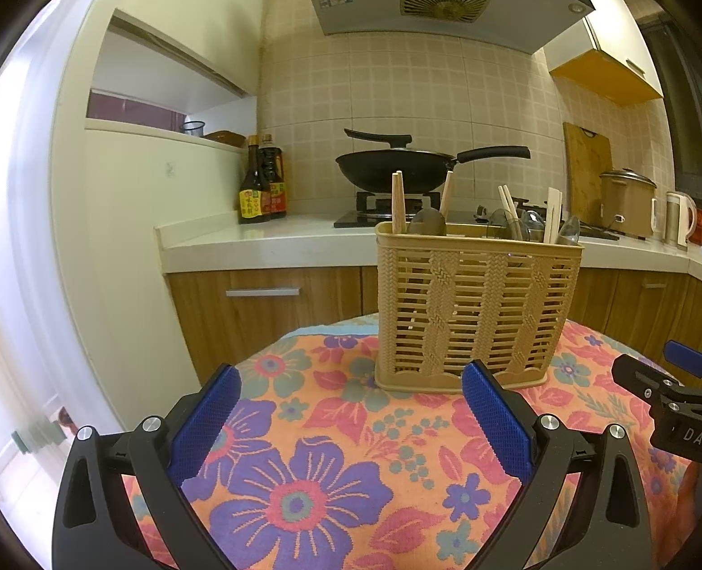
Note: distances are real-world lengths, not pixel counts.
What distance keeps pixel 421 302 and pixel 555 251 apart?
123 mm

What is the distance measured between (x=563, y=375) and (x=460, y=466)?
176 mm

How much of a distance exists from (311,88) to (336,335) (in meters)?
0.970

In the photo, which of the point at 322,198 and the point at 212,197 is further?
the point at 322,198

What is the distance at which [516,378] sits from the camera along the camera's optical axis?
0.745 ft

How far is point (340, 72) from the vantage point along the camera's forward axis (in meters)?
0.827

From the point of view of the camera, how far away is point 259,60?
0.805 m

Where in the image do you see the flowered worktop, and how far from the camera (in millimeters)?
(307,485), 152 millimeters

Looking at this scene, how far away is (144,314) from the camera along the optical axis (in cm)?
41.7

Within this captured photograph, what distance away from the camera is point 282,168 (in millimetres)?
859

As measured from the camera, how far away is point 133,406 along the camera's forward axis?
1.143 feet

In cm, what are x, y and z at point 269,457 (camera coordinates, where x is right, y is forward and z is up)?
(-6.2, 17.5, -13.1)

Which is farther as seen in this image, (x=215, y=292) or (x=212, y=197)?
(x=212, y=197)

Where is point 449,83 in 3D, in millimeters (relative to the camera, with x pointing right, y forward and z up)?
(375, 806, 774)

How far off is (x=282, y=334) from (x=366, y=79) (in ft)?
3.097

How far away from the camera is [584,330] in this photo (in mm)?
303

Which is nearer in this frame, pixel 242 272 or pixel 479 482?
pixel 479 482

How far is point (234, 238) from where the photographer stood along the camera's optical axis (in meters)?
0.484
